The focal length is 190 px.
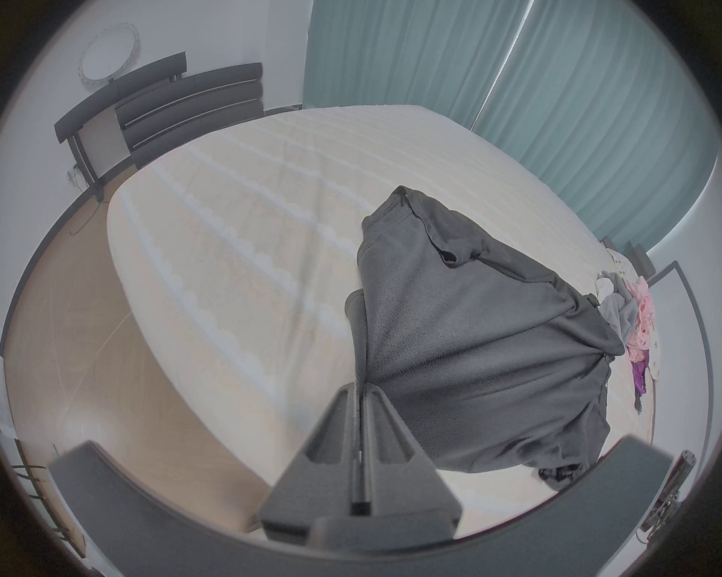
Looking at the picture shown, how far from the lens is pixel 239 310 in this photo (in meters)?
0.153

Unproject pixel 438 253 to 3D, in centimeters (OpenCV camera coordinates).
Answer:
(9.0, -3.9, 21.3)

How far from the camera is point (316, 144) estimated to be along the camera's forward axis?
1.056 feet

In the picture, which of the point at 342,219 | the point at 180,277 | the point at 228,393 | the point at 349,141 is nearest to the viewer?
the point at 228,393

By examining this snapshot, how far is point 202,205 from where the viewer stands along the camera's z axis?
0.197 metres

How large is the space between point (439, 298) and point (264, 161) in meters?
0.332

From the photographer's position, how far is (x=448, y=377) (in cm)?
15.0

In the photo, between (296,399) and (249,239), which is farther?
(249,239)

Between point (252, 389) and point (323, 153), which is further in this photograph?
point (323, 153)

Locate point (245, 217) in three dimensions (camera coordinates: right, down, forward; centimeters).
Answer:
(-13.4, -8.2, 20.1)

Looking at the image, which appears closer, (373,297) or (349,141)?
(373,297)

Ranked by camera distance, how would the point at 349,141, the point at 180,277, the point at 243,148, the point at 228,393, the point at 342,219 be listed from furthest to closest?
the point at 349,141 → the point at 243,148 → the point at 342,219 → the point at 180,277 → the point at 228,393

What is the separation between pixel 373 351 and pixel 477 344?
10.8 cm

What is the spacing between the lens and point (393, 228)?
0.219 metres

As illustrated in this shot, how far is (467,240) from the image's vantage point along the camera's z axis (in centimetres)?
22.5

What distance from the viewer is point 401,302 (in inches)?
6.71

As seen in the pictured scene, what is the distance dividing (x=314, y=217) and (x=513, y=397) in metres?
0.299

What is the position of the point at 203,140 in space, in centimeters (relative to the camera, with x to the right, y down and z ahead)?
(-33.4, -31.5, 28.0)

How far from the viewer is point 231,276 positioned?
165mm

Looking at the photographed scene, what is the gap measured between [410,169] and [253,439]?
1.462ft

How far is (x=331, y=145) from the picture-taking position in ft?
1.079

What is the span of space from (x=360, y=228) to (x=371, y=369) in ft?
0.516

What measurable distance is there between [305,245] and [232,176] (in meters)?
0.185
